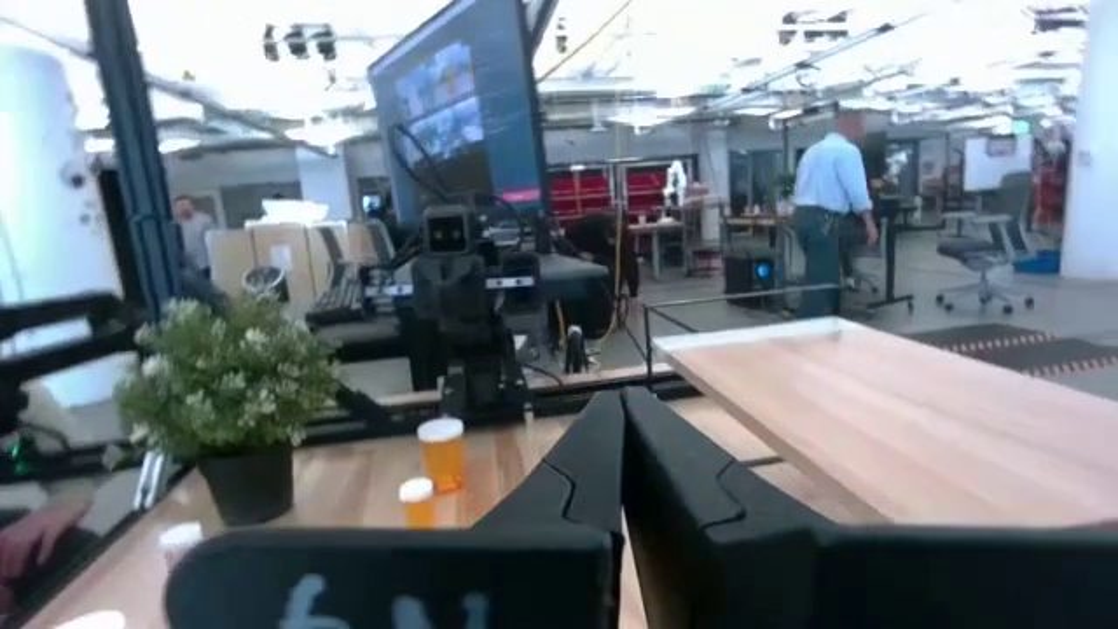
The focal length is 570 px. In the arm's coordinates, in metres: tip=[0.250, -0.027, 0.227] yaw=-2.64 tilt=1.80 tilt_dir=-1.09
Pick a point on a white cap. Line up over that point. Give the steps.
White cap: pixel (416, 488)
Where the gripper would land: below the picture
Offset right in the picture: about -0.153 m
Offset up in the picture: about 0.336 m
Picture right, in the arm's axes = (cos(yaw), sin(yaw)) = (cos(-2.64), sin(-2.64)) = (-0.877, -0.481)
Picture up, in the arm's axes = (-sin(yaw), cos(yaw)) = (0.481, -0.877)
Move = offset right * picture right + offset up * picture up = -0.153 * (-0.877, -0.481) + 0.336 * (0.481, -0.877) = (0.296, -0.221) m
Target = tip + move = (0.250, -0.027) + (0.296, -0.221) = (0.546, -0.248) m
Distance to move = sqrt(0.296^2 + (-0.221)^2) = 0.369 m
Lined up before the move (within 0.02 m)? 0.369 >= 0.02, so no
